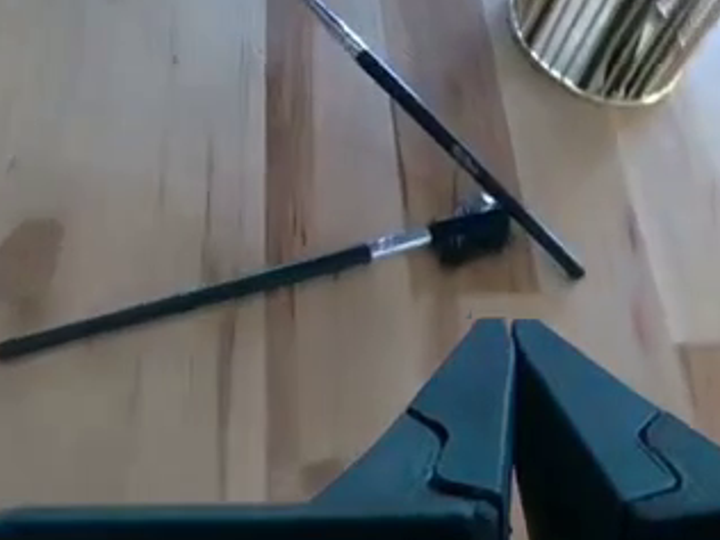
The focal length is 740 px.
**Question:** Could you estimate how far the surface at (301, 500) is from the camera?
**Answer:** 19.7 centimeters.

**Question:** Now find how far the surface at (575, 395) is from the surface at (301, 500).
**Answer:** 13.2 centimeters.

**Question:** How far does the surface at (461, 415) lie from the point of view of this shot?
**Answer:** 7.4 centimeters.

